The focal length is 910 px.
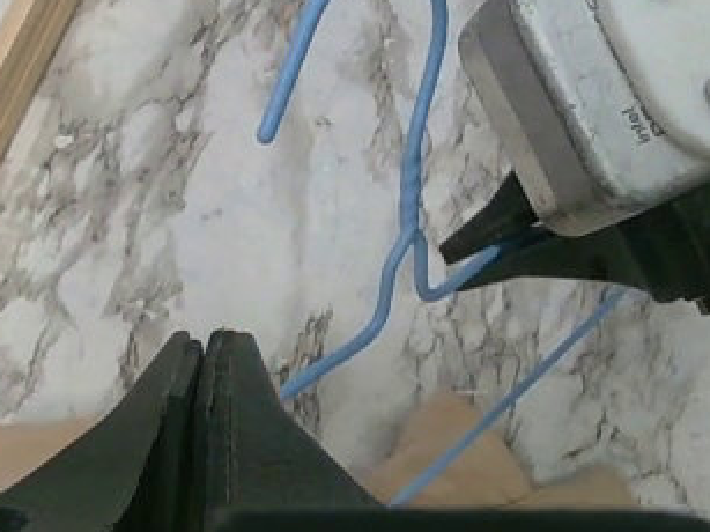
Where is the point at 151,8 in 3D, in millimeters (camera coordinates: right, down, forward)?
(-121, -153, 523)

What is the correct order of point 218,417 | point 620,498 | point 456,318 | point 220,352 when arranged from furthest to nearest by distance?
point 456,318 → point 620,498 → point 220,352 → point 218,417

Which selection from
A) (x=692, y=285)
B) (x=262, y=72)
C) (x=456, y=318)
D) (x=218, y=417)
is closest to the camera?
(x=218, y=417)

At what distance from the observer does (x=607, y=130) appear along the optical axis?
0.443 ft

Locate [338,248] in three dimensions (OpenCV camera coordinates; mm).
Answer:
(-9, -9, 479)

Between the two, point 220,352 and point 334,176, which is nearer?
point 220,352

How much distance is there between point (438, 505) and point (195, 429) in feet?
1.13

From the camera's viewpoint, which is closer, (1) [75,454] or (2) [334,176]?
(1) [75,454]

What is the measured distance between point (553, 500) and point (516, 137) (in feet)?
1.03

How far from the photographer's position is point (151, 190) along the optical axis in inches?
19.58

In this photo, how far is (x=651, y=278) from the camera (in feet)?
0.65

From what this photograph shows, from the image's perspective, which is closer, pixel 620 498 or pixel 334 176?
pixel 620 498

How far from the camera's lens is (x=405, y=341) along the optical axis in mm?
464

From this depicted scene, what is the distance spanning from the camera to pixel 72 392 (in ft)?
1.57

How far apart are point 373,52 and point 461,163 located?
0.08m

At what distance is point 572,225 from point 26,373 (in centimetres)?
39.9

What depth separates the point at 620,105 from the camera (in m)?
0.14

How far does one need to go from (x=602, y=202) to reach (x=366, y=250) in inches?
13.36

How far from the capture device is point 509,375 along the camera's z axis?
456mm

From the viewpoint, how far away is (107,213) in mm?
498

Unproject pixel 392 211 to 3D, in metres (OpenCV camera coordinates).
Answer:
(0.018, -0.029, 0.480)

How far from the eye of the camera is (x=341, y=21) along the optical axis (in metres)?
0.51
